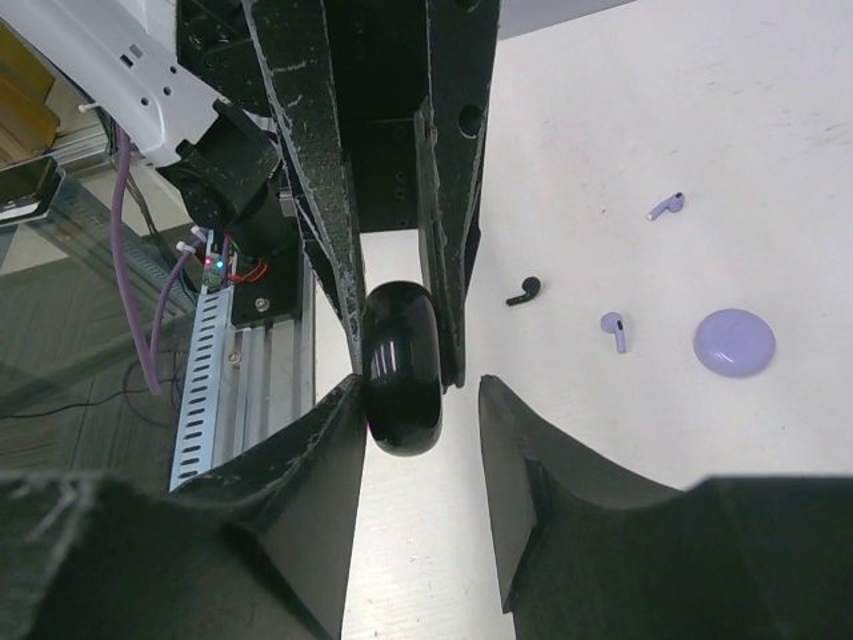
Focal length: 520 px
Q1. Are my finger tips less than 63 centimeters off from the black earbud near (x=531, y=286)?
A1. yes

